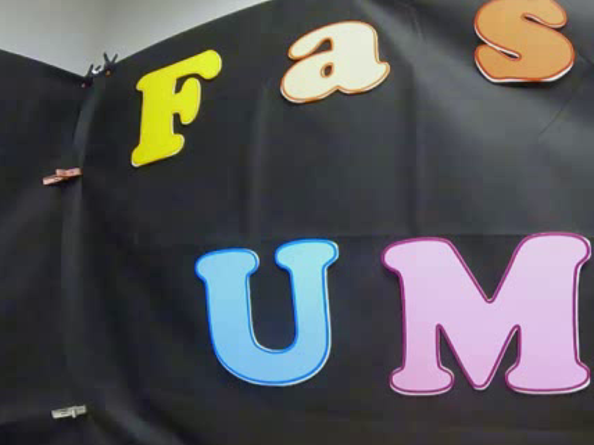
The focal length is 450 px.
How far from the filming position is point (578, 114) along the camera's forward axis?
693 millimetres

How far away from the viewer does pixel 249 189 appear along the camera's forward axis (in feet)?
3.169

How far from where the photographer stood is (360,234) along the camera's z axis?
0.835 m

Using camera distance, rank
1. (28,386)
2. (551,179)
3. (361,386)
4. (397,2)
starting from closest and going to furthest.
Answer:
(551,179) < (361,386) < (397,2) < (28,386)

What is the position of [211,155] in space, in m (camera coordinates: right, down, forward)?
(-0.199, -0.180, 1.033)

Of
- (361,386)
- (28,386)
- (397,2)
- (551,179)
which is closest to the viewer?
(551,179)

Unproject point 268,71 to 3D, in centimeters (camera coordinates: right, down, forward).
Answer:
(-8.1, -40.1, 99.9)

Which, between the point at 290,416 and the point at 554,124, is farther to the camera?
the point at 290,416

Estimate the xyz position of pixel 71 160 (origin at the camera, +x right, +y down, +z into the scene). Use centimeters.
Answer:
(-71.0, -26.2, 130.0)

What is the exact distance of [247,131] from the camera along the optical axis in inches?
39.11

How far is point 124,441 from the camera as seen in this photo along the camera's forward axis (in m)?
1.084

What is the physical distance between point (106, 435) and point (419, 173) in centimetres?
114.1

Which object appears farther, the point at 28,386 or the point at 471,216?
the point at 28,386

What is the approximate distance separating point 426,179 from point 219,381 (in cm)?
65.4

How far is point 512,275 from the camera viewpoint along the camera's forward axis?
27.45 inches

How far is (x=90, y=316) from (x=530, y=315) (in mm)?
1105

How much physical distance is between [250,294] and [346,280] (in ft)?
0.705

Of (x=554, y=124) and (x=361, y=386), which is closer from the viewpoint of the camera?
(x=554, y=124)

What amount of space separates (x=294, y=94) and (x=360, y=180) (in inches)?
10.98

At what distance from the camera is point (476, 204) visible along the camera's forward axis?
0.746 metres

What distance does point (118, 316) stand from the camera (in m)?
1.124

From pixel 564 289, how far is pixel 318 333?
1.519ft

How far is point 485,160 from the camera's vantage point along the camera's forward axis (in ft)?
2.462
